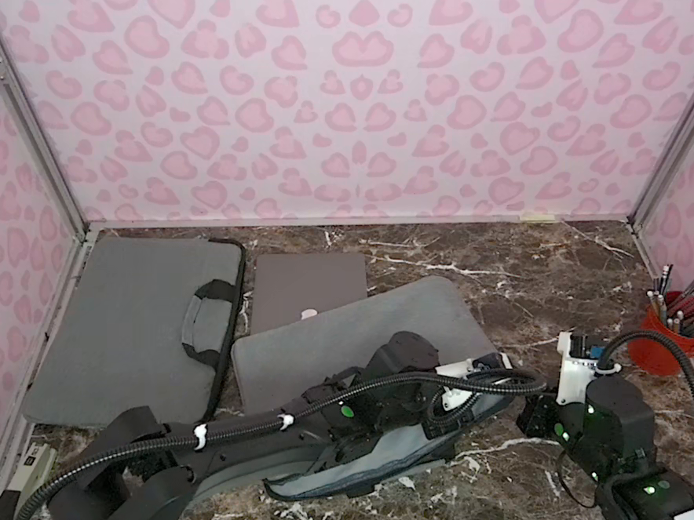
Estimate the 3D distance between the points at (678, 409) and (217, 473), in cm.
81.7
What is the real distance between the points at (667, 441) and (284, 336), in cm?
63.6
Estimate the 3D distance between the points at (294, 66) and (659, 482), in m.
0.809
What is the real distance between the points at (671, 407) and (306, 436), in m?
0.705
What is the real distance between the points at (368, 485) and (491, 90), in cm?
69.9
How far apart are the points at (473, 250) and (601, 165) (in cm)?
30.7
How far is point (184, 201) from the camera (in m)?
1.238
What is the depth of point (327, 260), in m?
1.174
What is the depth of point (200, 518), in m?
0.857
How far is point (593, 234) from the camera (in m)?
1.212
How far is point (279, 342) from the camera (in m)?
0.998
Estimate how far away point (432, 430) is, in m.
0.741
